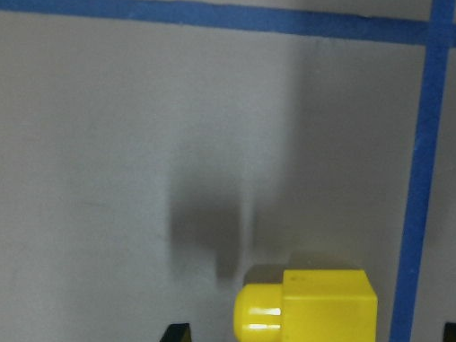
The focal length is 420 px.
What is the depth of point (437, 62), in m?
0.178
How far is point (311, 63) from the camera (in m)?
0.178
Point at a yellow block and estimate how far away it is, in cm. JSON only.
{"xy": [318, 317], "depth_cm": 16.5}
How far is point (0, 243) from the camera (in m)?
0.189
